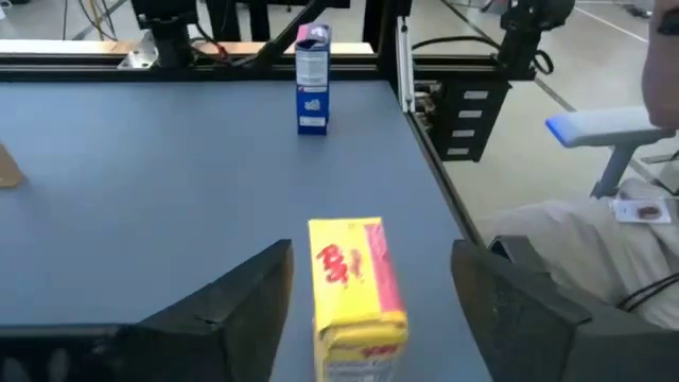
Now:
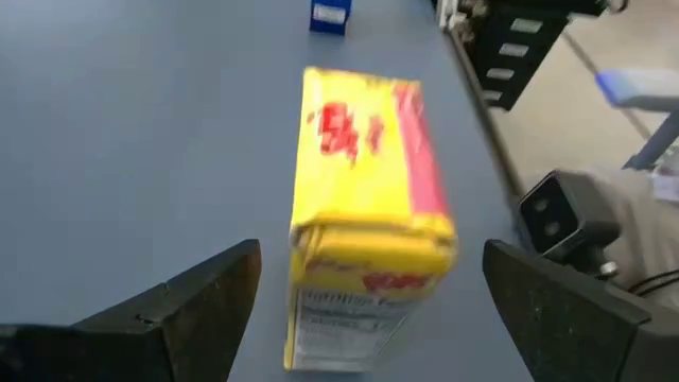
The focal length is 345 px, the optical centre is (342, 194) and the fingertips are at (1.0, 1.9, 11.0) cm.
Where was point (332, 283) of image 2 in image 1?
[345, 357]
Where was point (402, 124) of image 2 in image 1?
[371, 252]
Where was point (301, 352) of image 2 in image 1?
out of view
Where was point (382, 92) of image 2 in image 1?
[357, 231]
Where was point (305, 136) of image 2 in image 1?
[316, 269]
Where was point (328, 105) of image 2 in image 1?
[327, 248]
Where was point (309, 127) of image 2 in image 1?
[318, 263]
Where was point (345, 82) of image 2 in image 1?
[335, 228]
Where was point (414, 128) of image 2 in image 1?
[379, 253]
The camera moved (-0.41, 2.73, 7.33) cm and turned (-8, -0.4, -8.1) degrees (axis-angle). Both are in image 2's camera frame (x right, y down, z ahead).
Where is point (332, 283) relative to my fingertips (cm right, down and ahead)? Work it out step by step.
Same point in image 1: (345, 357)
Lens distortion: small, but the point shifts too little to triangulate reliably
Estimated depth ≈ 8.8 cm
Right of the camera = (x − centre x) × depth / focal length = (332 − 342) × 8.8 / 345 = -0.3 cm
Down from the camera = (y − centre y) × depth / focal length = (283 − 194) × 8.8 / 345 = 2.3 cm
Offset = (right, down, depth) − fingertips = (-0.3, 2.3, 8.8) − (1.0, 1.9, 11.0) = (-1.3, 0.4, -2.2) cm
Would closing now pinch that exact spot? yes
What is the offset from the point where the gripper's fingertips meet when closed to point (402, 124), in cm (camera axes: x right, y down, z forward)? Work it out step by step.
Same point in image 1: (371, 252)
Lens distortion: small
Without the rotation = (371, 252) rotated by (8, 0.4, 8.1) degrees = (368, 207)
Disparity in y = 207 − 124 = 83 px
Pixels from centre = 207 − 194 = 13 px
Depth = (focal length × move down − pixels from centre × move ahead) / disparity = (345 × 2.73 − 13 × 7.33) / 83 = (941.85 − 95.29) / 83 = 846.56 / 83 = 10.2 cm
Right of the camera = (x − centre x) × depth / focal length = (402 − 342) × 10.2 / 345 = 1.8 cm
Down from the camera = (y − centre y) × depth / focal length = (124 − 194) × 10.2 / 345 = -2.1 cm
Offset = (right, down, depth) − fingertips = (1.8, -2.1, 10.2) − (1.0, 1.9, 11.0) = (0.8, -4.0, -0.8) cm
Would closing now pinch that exact spot? no
